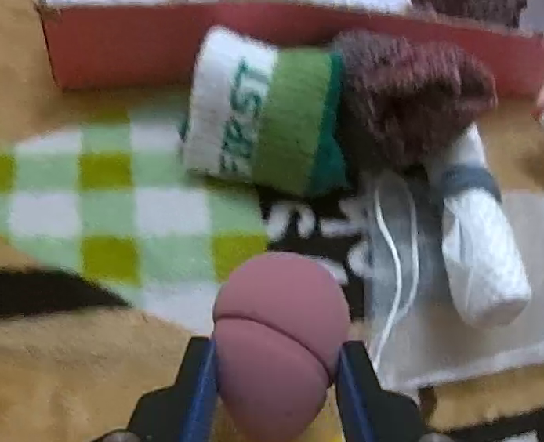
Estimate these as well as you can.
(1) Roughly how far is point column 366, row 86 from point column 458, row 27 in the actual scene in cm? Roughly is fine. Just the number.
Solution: 8
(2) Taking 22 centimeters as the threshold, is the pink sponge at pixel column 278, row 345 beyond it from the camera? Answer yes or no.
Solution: no
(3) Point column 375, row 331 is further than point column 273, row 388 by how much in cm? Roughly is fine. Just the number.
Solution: 6
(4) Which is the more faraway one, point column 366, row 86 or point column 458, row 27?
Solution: point column 458, row 27
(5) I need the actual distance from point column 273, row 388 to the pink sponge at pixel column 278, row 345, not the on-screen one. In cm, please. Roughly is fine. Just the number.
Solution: 1
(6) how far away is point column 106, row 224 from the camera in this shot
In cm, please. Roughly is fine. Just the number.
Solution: 16
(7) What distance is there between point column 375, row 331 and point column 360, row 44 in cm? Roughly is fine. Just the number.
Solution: 11
